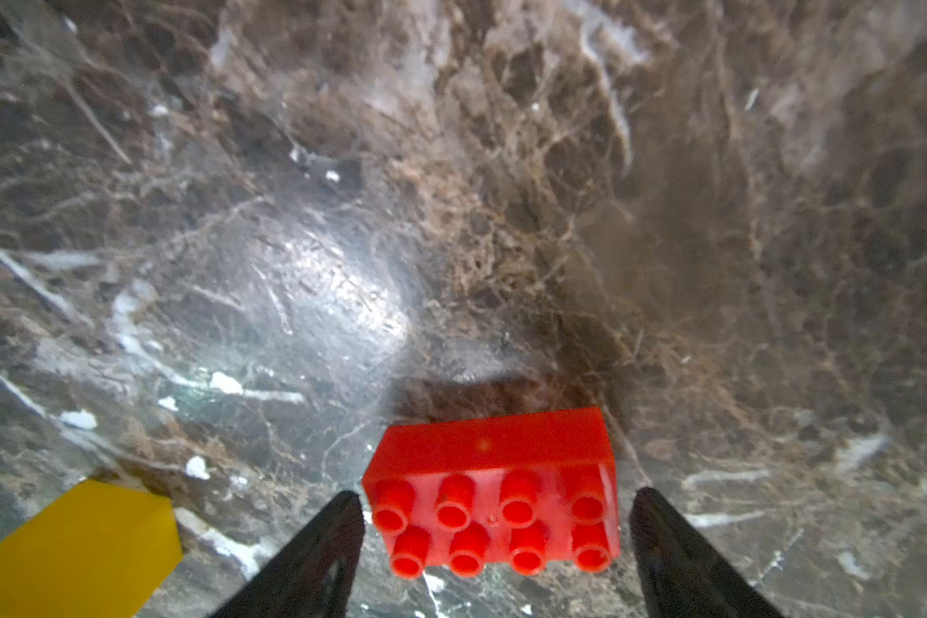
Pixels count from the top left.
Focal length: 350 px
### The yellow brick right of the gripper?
Nope

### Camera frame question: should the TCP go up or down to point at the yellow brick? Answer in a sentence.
To aim directly at the yellow brick, the end effector must shift, in its own camera frame, down.

